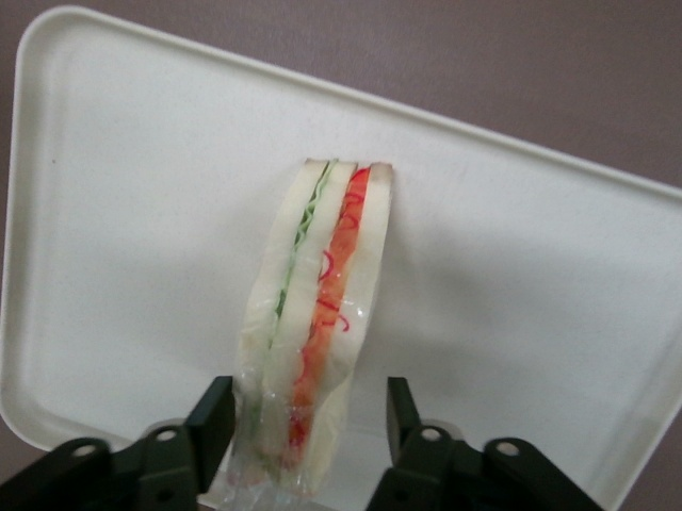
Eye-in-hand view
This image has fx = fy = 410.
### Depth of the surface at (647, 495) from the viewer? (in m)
0.241 m

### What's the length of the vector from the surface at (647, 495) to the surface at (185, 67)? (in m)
0.352 m

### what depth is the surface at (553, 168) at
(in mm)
203 mm

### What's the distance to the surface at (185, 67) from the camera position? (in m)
0.211 m

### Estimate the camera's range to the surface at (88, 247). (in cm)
24.3 cm

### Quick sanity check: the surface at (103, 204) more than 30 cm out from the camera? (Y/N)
N

